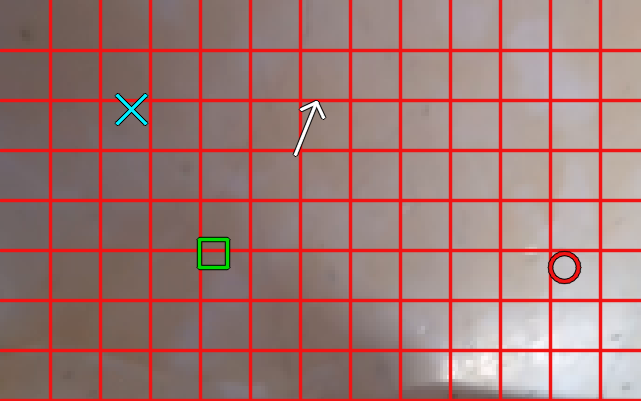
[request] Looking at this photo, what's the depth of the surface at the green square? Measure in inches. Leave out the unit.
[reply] 4.1
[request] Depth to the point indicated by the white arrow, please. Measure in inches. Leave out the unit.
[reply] 3.8
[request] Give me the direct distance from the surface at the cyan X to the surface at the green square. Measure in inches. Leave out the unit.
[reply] 1.1
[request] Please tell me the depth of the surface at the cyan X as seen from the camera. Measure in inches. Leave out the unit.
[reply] 3.9
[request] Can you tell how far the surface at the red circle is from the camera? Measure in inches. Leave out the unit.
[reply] 3.9
